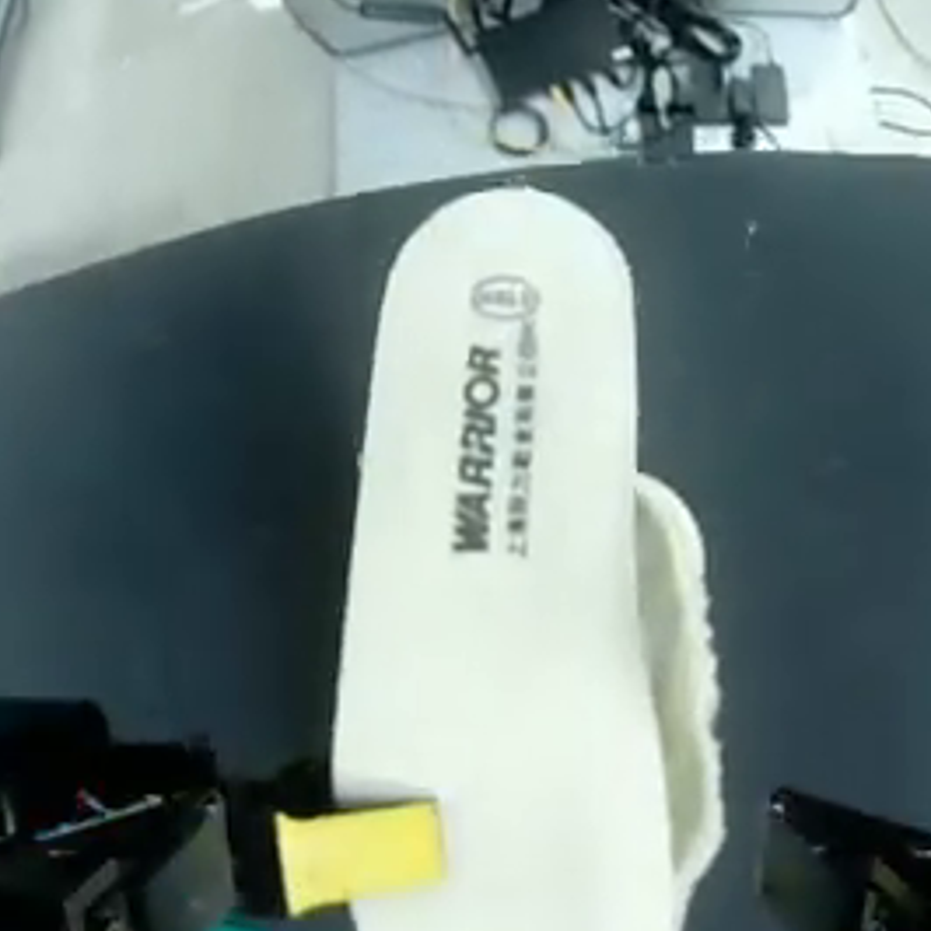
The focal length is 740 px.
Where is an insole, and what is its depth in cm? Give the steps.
Location: (495, 666)
Opposite edges: (343, 661), (643, 638)
Apparent span = sqrt((643 - 343)**2 + (661 - 638)**2) = 301 px
Physical span ~ 7.2 cm
Distance from the camera = focal length * physical span / apparent span = 740 * 7.2 / 301 = 17.7 cm
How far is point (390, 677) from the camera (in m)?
0.176
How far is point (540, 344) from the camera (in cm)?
18.0
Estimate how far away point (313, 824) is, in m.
0.156
